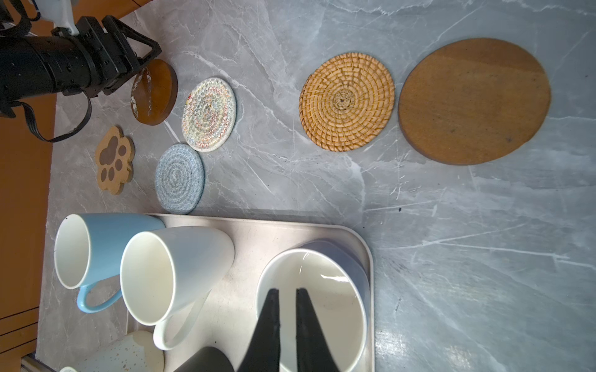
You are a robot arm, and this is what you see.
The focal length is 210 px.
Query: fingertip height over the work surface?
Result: I'd estimate 15.2cm.
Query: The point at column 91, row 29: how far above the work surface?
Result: It's 11.2cm up.
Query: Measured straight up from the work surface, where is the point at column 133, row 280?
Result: It's 9.5cm up.
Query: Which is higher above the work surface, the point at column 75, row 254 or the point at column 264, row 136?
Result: It's the point at column 75, row 254.
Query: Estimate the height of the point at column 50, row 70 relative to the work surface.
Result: It's 13.9cm up.
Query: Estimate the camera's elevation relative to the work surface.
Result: It's 24.2cm up.
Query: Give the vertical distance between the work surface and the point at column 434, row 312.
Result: Its height is 0.0cm.
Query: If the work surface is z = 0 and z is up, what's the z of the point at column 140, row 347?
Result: Its height is 3.3cm.
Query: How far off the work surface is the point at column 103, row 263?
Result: Its height is 9.1cm.
